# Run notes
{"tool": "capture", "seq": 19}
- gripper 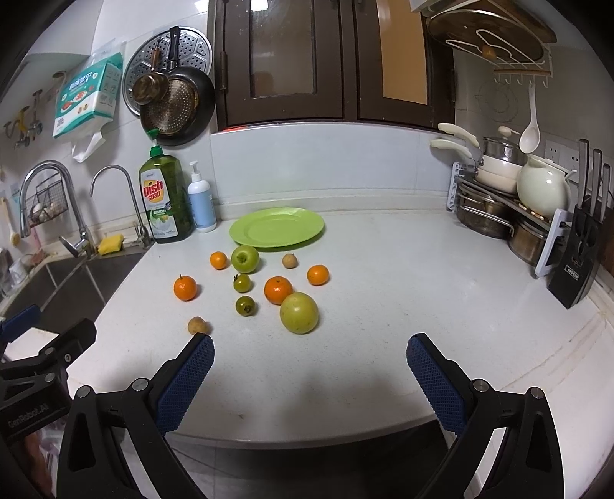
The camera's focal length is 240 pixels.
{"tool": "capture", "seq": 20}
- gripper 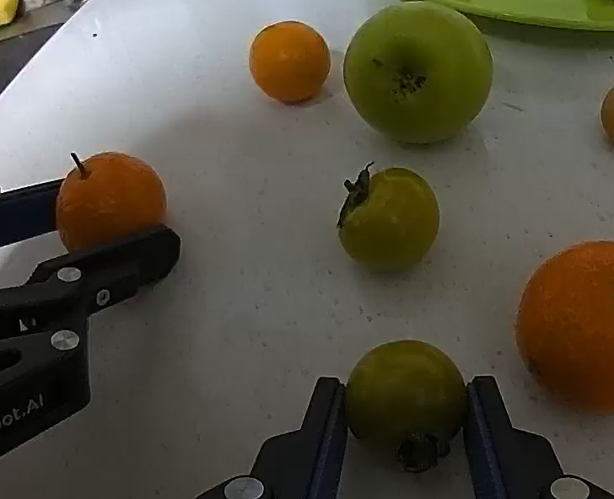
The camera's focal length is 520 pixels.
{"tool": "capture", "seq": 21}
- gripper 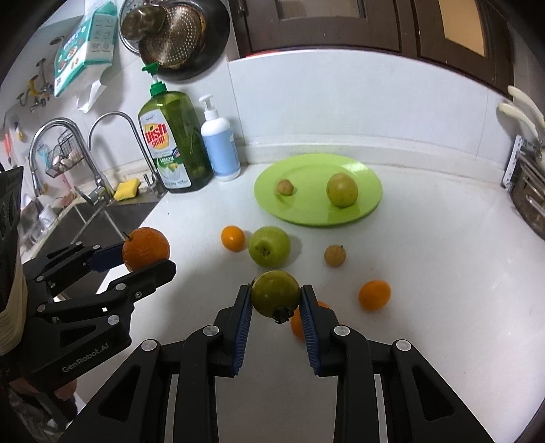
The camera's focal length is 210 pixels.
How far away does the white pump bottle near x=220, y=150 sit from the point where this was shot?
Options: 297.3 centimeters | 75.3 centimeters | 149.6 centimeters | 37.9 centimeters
37.9 centimeters
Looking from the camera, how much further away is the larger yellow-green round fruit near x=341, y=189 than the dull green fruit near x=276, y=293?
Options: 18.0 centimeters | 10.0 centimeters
18.0 centimeters
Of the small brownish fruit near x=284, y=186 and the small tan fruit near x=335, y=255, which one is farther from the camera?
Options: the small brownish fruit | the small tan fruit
the small brownish fruit
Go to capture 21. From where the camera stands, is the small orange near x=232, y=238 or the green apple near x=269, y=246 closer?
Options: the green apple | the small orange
the green apple
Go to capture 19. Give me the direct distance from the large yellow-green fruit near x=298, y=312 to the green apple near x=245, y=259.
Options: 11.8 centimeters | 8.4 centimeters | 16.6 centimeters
16.6 centimeters
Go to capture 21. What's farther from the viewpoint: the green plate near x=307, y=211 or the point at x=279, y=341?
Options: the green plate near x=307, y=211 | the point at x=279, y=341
the green plate near x=307, y=211
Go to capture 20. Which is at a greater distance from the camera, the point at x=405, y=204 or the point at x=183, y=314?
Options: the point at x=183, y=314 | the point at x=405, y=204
the point at x=183, y=314
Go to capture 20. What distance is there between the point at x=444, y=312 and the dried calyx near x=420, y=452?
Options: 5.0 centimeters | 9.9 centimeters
5.0 centimeters
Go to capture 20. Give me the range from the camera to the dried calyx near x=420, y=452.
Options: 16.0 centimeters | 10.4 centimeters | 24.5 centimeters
10.4 centimeters
